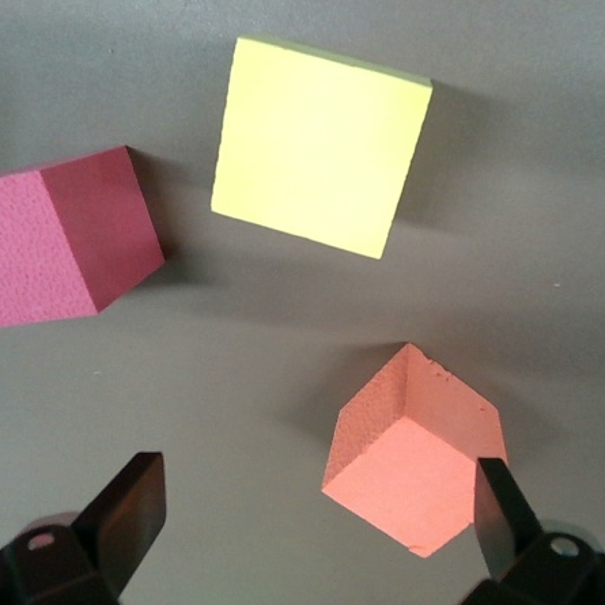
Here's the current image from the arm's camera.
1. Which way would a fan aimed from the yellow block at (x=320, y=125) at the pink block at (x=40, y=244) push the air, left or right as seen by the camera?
left
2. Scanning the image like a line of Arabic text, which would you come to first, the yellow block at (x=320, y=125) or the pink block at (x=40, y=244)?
the yellow block
